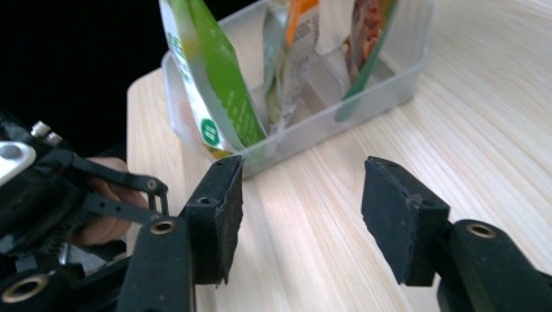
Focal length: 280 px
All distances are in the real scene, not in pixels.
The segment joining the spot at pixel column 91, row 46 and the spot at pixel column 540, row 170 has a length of 1.03 m.
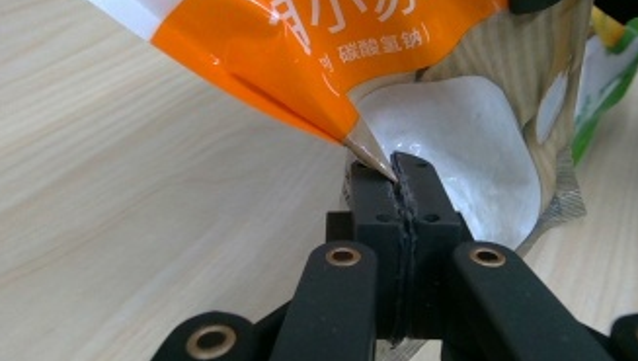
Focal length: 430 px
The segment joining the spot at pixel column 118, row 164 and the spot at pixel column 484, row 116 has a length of 0.15 m.
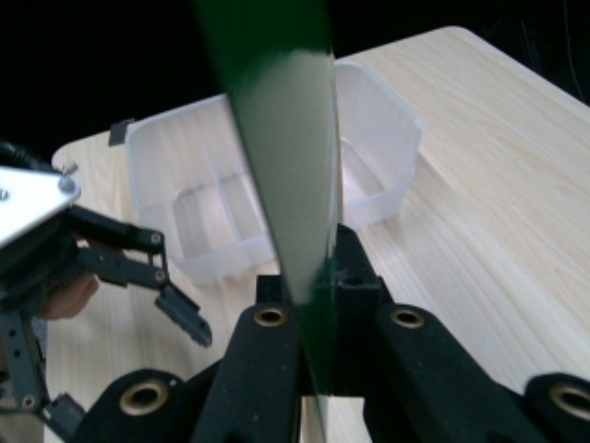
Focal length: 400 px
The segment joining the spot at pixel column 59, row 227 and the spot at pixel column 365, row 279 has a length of 0.19 m.
